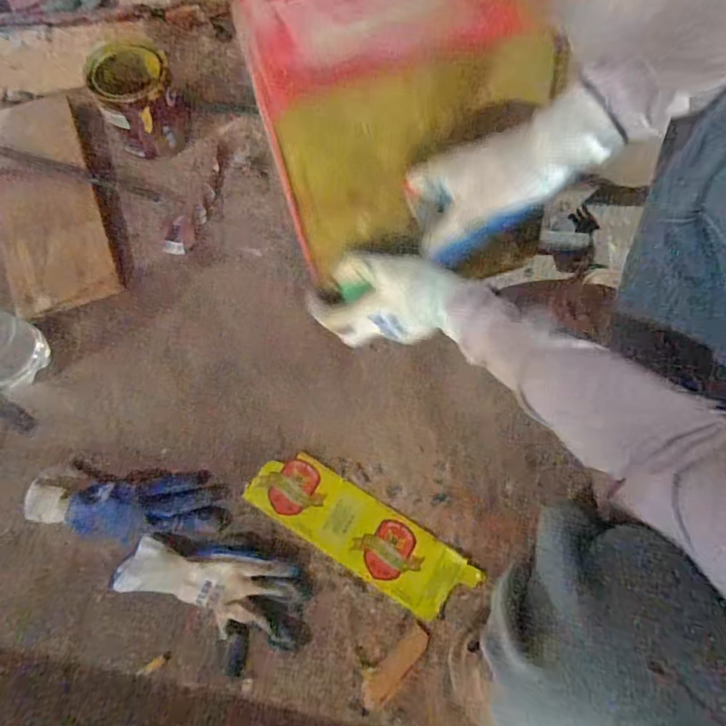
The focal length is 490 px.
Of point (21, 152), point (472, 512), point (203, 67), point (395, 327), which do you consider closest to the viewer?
point (395, 327)

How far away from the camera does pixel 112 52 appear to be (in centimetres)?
64.0

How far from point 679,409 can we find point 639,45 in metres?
0.401

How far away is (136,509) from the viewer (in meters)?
0.532

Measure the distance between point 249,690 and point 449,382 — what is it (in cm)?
40.2

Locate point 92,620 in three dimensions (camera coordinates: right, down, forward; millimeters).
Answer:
(-290, 274, 527)

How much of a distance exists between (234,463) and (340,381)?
0.165 metres

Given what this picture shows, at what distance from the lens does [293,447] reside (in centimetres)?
60.6

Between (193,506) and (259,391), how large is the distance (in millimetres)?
157

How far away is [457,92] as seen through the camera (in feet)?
1.274

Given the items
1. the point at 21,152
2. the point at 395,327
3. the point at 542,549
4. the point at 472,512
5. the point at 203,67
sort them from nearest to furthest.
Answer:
1. the point at 542,549
2. the point at 395,327
3. the point at 472,512
4. the point at 21,152
5. the point at 203,67

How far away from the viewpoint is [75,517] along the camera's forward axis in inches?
20.39

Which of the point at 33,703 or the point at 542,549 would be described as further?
the point at 33,703

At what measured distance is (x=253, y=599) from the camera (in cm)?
53.3

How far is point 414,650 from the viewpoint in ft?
1.795

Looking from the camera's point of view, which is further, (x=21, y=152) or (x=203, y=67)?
(x=203, y=67)

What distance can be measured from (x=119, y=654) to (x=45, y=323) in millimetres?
401

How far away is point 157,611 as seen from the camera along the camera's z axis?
0.539 m

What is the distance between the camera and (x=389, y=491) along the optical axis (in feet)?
1.956

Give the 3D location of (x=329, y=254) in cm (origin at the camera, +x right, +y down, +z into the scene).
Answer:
(-3.2, -10.1, 45.3)

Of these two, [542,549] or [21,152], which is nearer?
[542,549]

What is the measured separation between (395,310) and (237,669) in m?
0.409

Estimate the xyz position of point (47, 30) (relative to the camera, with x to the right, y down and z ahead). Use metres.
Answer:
(-0.534, -0.562, 0.790)
